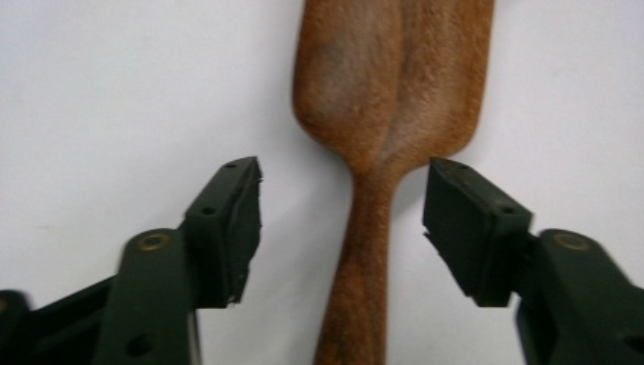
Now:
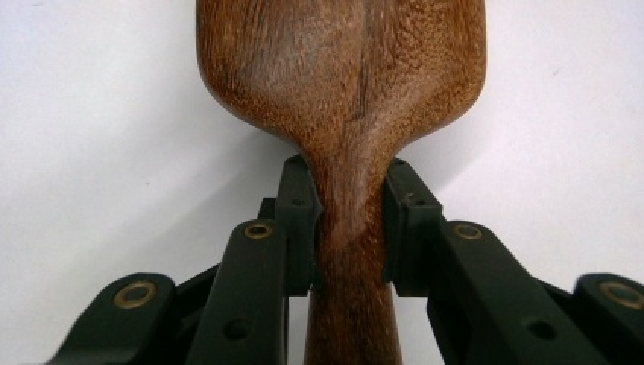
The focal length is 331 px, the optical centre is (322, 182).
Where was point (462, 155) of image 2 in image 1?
[475, 144]
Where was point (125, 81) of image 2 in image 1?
[211, 93]
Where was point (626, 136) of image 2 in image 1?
[620, 126]
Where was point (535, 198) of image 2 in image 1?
[539, 178]
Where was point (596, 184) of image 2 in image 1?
[593, 167]
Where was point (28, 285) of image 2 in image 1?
hidden
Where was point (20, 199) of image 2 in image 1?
[140, 182]
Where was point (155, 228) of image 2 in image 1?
hidden
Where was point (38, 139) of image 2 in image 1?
[151, 138]
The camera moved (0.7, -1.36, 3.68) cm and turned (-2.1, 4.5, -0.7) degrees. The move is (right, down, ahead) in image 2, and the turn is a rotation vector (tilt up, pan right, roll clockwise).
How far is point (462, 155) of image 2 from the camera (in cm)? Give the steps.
Same point in image 1: (475, 144)
Lens distortion: small
Without the rotation = (475, 144) rotated by (2.1, -4.5, 0.7) degrees = (446, 135)
Parallax in y = 135 - 155 = -20 px
Pixels from centre = 135 - 182 = -47 px
Depth = (focal length · move down - pixels from centre · move ahead) / parallax = (331 · (-1.36) - (-47) · 3.68) / (-20) = (-450.16 - (-172.96)) / (-20) = -277.2 / (-20) = 13.9 cm
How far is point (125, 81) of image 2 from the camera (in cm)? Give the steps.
Same point in image 1: (211, 93)
Lens distortion: small
Without the rotation = (211, 93) rotated by (2.1, -4.5, 0.7) degrees = (181, 75)
Parallax in x = 181 - 125 = 56 px
Pixels from centre = 181 - 322 = -141 px
Depth = (focal length · move right - pixels from centre · move ahead) / parallax = (331 · 0.7 - (-141) · 3.68) / 56 = (231.7 - (-518.88)) / 56 = 750.58 / 56 = 13.4 cm
